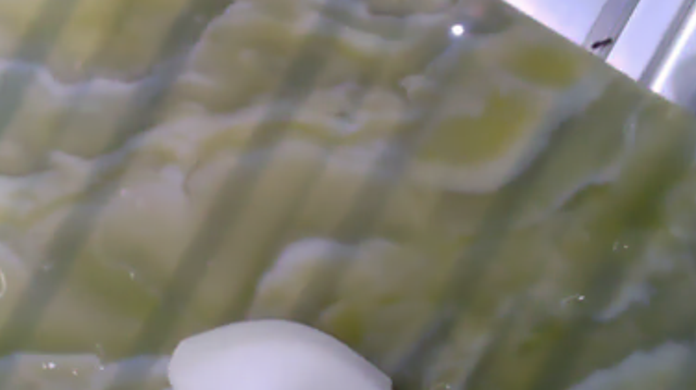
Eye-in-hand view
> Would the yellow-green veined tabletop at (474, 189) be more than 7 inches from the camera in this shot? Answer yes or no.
yes
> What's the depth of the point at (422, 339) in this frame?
about 10 inches
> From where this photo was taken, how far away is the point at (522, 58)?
about 11 inches
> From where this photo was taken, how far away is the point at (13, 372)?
about 10 inches
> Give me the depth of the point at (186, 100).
about 11 inches
